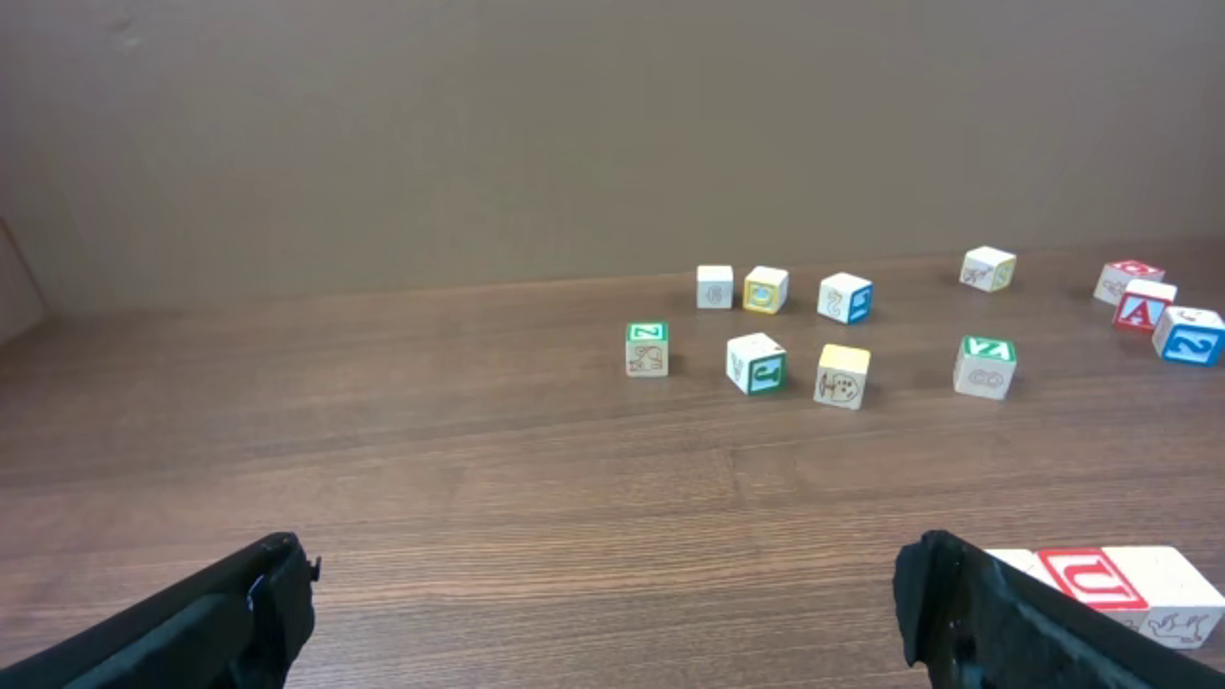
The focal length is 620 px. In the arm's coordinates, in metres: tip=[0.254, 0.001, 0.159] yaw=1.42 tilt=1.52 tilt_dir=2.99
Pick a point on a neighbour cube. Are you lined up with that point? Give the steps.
Neighbour cube: at (755, 353)
Spot straight below the gripper: below the picture
Gap right in the picture: about 0.091 m
Gap up in the picture: about 0.304 m
Picture right, in the arm's axes = (cos(yaw), sin(yaw)) = (cos(1.42), sin(1.42)) = (0.150, 0.989)
Picture up, in the arm's axes = (-sin(yaw), cos(yaw)) = (-0.989, 0.150)
Move = gap right * picture right + gap up * picture up = 0.091 * (0.150, 0.989) + 0.304 * (-0.989, 0.150) = (-0.287, 0.136) m
New position = tip + move = (0.254, 0.001) + (-0.287, 0.136) = (-0.033, 0.137) m
Distance to move = sqrt((-0.287)^2 + 0.136^2) = 0.318 m
Lined up (within 0.02 m)? 0.318 >= 0.02, so no
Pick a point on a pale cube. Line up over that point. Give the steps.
Pale cube: at (845, 362)
Spot straight below the gripper: below the picture
Gap right in the picture: about 0.147 m
Gap up in the picture: about 0.285 m
Picture right, in the arm's axes = (cos(yaw), sin(yaw)) = (cos(1.42), sin(1.42)) = (0.150, 0.989)
Picture up, in the arm's axes = (-sin(yaw), cos(yaw)) = (-0.989, 0.150)
Move = gap right * picture right + gap up * picture up = 0.147 * (0.150, 0.989) + 0.285 * (-0.989, 0.150) = (-0.260, 0.188) m
New position = tip + move = (0.254, 0.001) + (-0.260, 0.188) = (-0.006, 0.189) m
Distance to move = sqrt((-0.260)^2 + 0.188^2) = 0.321 m
Lined up already (within 0.02 m)? 0.321 >= 0.02, so no
